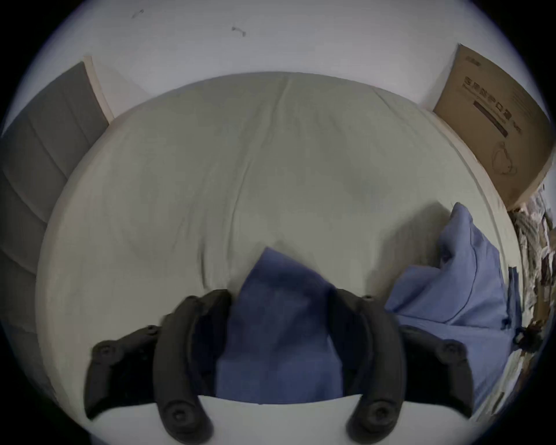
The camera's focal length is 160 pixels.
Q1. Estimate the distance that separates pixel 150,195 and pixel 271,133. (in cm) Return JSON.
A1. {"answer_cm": 15.2}

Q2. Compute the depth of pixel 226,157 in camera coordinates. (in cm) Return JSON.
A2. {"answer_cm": 15.6}

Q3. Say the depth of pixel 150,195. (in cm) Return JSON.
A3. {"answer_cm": 13.5}

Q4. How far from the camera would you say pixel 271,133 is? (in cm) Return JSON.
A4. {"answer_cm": 17.7}

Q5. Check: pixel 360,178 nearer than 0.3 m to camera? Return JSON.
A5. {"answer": true}

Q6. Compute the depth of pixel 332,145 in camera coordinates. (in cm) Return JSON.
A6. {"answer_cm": 16.8}

